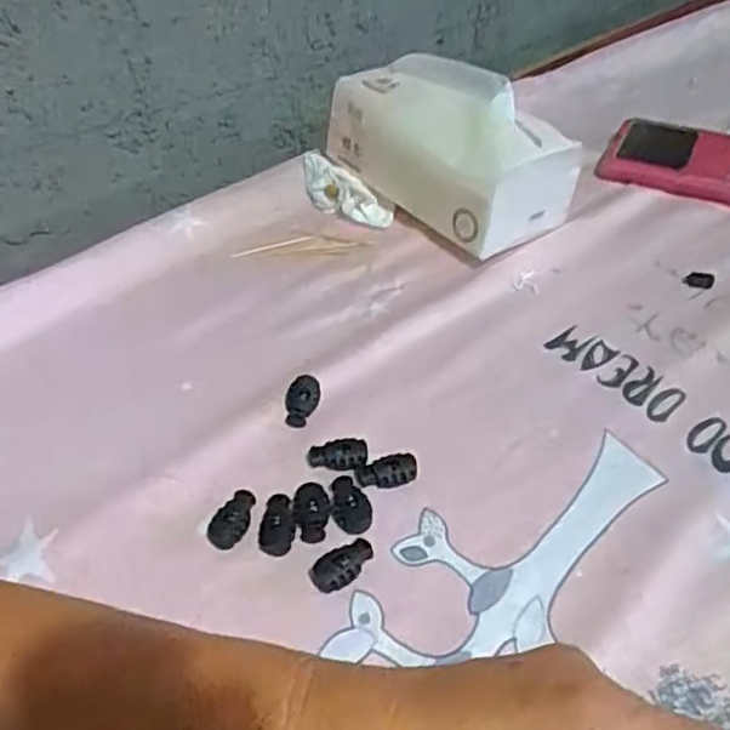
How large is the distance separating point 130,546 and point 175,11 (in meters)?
0.58

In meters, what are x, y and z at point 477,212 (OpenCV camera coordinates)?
(0.070, -0.095, 0.473)

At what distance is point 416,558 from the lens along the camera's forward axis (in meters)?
0.34

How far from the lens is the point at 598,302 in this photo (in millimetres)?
462

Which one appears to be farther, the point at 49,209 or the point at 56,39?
the point at 49,209

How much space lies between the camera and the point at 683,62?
2.271 ft

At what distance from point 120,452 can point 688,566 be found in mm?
279

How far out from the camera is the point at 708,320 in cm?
45.1

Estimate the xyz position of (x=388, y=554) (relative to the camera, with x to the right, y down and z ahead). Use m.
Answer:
(0.011, 0.086, 0.346)

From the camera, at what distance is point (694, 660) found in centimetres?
30.6

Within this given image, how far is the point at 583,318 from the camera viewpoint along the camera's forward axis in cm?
45.2

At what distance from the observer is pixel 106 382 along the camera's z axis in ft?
1.41

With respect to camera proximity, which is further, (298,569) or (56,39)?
(56,39)

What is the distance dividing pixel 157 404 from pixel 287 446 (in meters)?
0.08

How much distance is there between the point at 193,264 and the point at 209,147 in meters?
0.39

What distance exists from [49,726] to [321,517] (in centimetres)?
15.2

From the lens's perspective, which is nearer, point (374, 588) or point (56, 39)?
point (374, 588)

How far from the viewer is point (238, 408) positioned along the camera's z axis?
0.41 metres

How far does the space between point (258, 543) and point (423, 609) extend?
81 mm

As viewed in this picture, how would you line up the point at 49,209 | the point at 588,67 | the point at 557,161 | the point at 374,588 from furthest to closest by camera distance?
1. the point at 49,209
2. the point at 588,67
3. the point at 557,161
4. the point at 374,588

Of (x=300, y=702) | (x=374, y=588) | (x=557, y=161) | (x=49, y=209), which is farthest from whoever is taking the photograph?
(x=49, y=209)

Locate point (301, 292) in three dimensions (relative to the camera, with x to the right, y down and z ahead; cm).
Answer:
(-4.0, -4.6, 48.3)

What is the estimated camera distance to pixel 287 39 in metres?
0.81
